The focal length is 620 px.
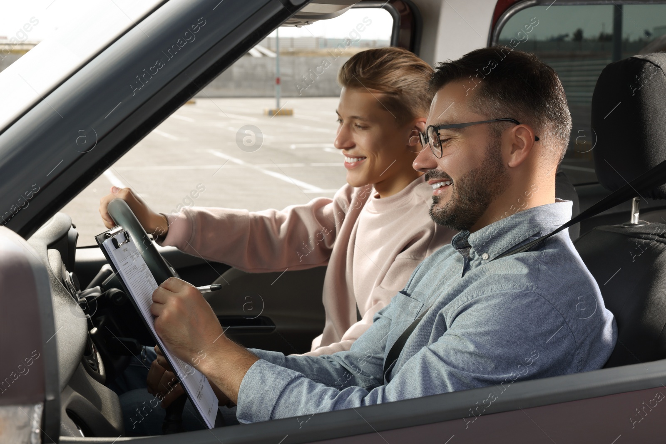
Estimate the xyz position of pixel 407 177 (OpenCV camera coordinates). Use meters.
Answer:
(0.25, -0.15, 2.08)

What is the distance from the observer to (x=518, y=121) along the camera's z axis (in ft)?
4.66

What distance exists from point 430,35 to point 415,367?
1.56 meters

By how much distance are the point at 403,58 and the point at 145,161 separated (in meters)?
10.9

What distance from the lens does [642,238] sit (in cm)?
164

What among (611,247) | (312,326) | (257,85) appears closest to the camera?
(611,247)

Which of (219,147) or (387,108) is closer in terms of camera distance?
(387,108)

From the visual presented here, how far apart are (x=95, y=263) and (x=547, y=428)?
194 centimetres

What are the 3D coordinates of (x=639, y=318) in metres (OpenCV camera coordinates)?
(0.70, 0.22, 1.41)

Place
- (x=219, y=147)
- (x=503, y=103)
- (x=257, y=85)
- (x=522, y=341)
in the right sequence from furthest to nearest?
1. (x=257, y=85)
2. (x=219, y=147)
3. (x=503, y=103)
4. (x=522, y=341)

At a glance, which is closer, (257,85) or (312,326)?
(312,326)

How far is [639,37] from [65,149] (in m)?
2.86

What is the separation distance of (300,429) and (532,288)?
0.55 meters

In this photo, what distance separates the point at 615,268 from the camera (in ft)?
5.32

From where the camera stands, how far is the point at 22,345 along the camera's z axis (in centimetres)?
68

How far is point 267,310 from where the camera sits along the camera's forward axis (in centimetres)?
255

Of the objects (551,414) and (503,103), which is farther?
(503,103)

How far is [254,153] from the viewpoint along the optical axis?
46.4 ft

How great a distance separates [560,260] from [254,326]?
1.46 metres

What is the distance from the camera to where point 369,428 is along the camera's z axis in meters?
0.96

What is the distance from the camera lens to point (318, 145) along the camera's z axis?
15078mm

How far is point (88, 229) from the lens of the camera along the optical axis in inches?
217

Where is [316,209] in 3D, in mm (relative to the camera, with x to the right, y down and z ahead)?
(-65, -49, 2420)
